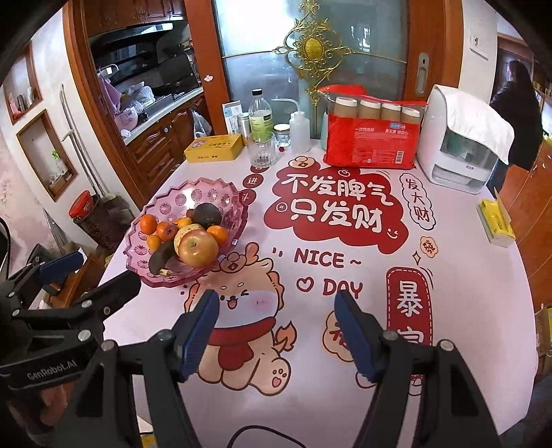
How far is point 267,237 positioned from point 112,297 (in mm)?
344

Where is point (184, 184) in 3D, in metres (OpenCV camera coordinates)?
(-0.220, -0.127, 0.461)

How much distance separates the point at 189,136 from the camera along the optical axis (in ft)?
5.35

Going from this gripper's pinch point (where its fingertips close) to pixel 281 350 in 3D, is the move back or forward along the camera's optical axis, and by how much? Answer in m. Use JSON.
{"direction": "forward", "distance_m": 0.161}

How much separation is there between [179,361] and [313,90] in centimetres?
74.2

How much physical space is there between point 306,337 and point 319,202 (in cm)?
30.0

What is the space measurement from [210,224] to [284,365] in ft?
0.92

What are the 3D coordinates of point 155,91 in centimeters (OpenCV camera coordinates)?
(-115.8, -139.5, 140.9)

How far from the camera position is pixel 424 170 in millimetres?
515

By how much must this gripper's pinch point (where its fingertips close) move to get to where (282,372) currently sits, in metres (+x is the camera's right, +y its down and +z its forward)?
(0.007, 0.165, 0.139)

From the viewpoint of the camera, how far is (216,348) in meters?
0.30

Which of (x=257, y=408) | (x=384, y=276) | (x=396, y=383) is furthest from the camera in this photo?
(x=384, y=276)

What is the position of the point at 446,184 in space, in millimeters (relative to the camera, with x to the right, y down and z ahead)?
(519, -163, 477)

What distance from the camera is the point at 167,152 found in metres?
1.42

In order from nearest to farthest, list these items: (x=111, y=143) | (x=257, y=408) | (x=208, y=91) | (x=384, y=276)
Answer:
(x=257, y=408)
(x=384, y=276)
(x=208, y=91)
(x=111, y=143)

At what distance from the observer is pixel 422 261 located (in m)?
0.35

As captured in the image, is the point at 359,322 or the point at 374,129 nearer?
the point at 359,322

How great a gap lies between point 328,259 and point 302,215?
4.78 inches

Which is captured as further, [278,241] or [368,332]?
[278,241]

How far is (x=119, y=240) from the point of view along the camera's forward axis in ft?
3.90

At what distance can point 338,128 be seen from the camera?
463 mm

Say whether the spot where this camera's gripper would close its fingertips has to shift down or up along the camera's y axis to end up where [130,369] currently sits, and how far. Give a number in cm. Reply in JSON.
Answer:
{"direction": "down", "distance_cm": 1.9}

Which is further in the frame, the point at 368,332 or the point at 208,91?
the point at 208,91

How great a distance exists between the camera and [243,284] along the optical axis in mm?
366

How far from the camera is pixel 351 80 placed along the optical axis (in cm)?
49.6

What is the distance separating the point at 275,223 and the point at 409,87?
24.15 inches

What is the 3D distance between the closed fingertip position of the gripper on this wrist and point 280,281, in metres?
0.24
